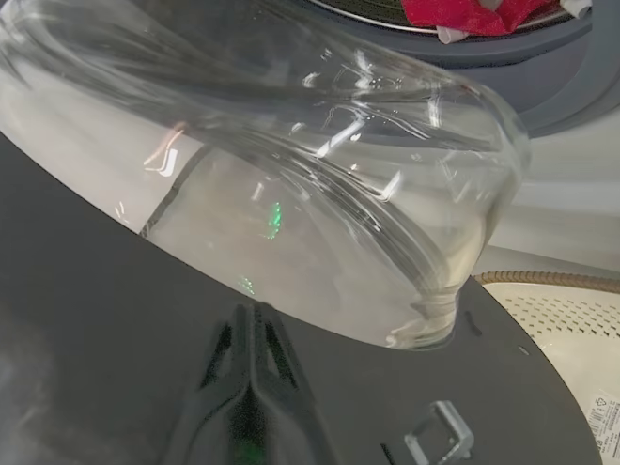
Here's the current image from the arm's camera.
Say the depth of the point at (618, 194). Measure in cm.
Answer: 34.5 cm.
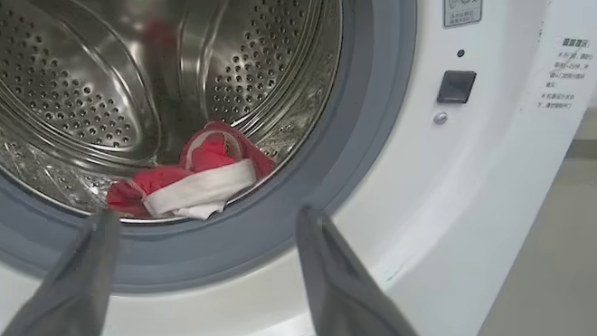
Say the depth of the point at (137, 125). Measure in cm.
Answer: 55.6 cm.
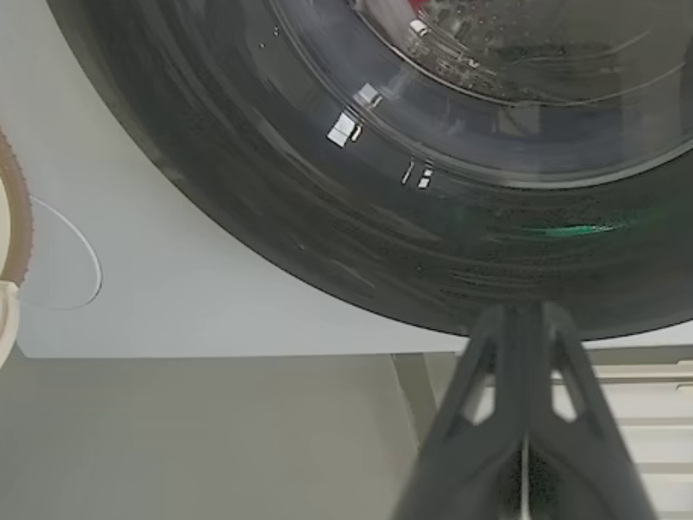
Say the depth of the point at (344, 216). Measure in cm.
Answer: 43.1 cm.
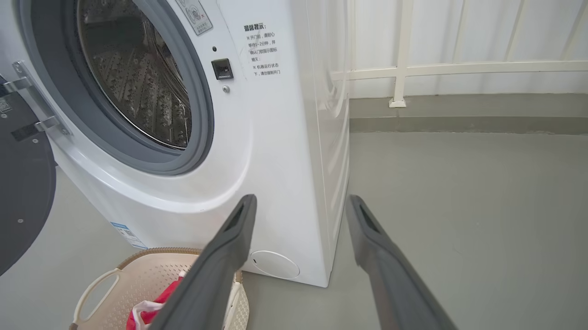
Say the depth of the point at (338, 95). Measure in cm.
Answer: 44.1 cm.
